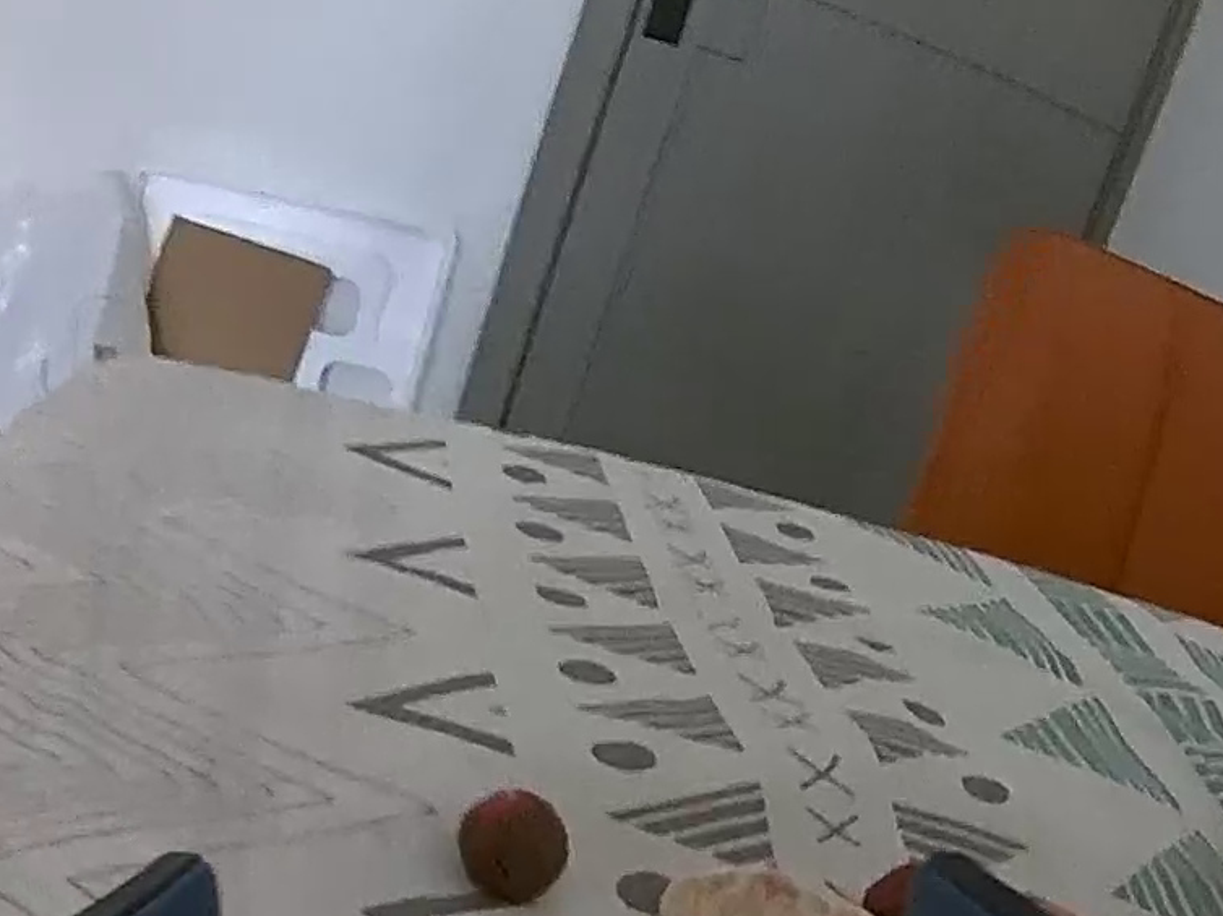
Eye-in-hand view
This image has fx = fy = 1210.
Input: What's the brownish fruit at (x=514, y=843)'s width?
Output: 1.0 in.
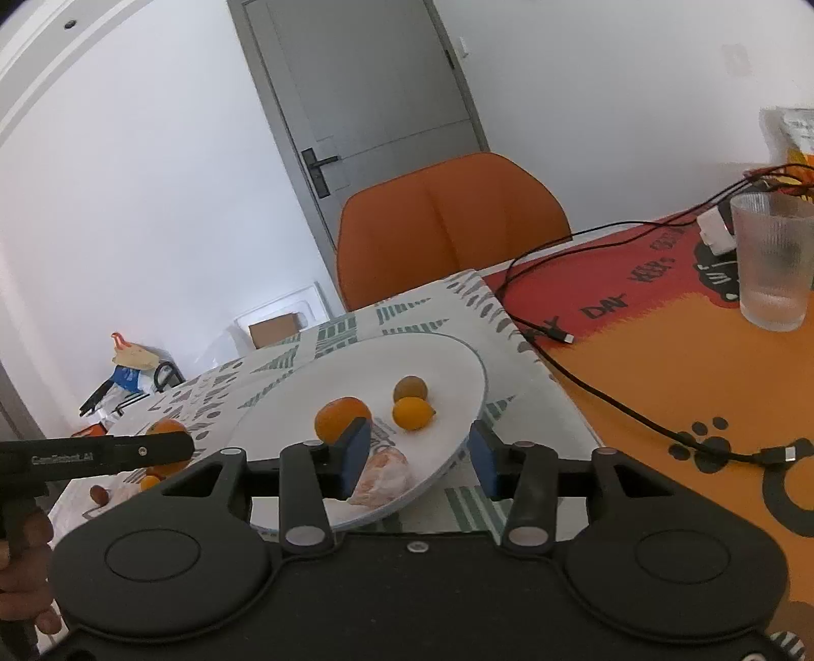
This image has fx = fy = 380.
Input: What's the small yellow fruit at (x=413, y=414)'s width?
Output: 1.0 in.
